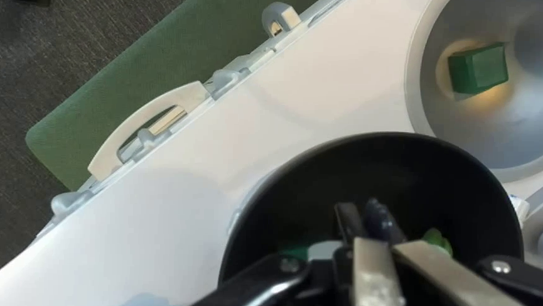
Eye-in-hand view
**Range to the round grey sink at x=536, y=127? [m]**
The round grey sink at x=536, y=127 sits about 0.364 m away.

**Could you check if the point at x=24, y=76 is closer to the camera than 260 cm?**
yes

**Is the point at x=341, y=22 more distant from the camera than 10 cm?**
yes

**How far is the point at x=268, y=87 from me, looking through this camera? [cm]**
Depth: 30.2 cm.

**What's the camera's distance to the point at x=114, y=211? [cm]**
It's 30.0 cm away.

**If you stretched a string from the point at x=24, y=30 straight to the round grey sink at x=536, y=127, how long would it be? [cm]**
Best guess: 104.1 cm.

